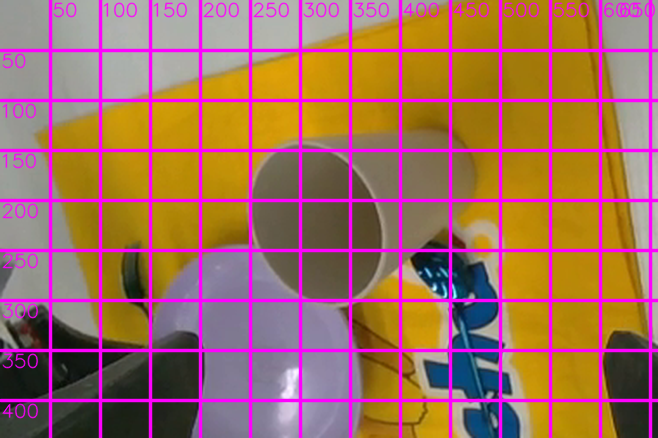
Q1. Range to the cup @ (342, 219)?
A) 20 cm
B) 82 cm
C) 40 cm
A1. C

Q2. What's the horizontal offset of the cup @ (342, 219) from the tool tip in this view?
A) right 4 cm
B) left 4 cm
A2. B

